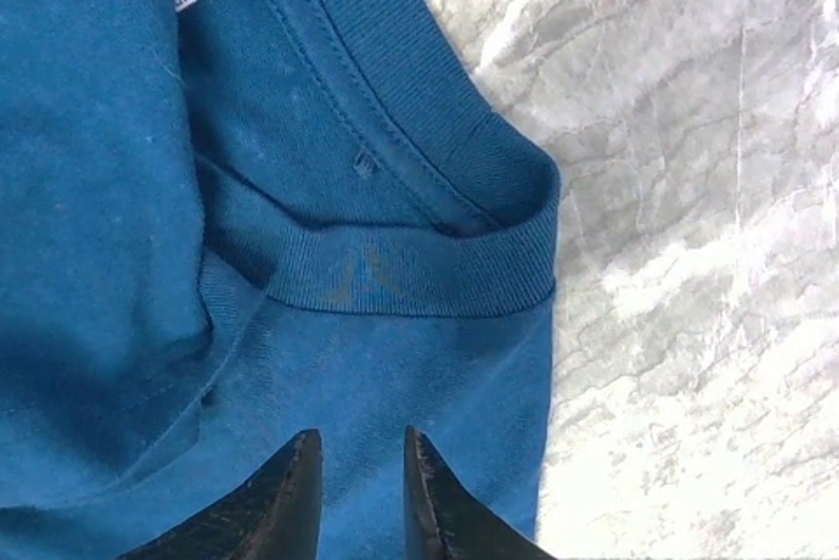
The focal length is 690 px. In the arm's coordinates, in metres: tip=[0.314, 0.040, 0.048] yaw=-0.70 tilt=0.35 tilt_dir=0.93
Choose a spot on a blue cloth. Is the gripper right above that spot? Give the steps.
Blue cloth: pixel (131, 240)
Going straight down, the gripper lands at: (368, 368)
Offset right in the image ≈ -0.052 m
Offset up in the image ≈ 0.039 m
Image right, in the arm's axes = (cos(yaw), sin(yaw)) = (cos(-0.70), sin(-0.70)) = (0.765, -0.644)
Image up, in the arm's axes = (-sin(yaw), cos(yaw)) = (0.644, 0.765)
Move = offset right × image right + offset up × image up = -0.052 × (0.765, -0.644) + 0.039 × (0.644, 0.765) = (-0.015, 0.063) m
New position = tip + move = (0.314, 0.040) + (-0.015, 0.063) = (0.299, 0.103) m
Length of the move = √((-0.015)² + 0.063²) = 0.065 m
Lined up (within 0.02 m)? 0.065 ≥ 0.02, so no
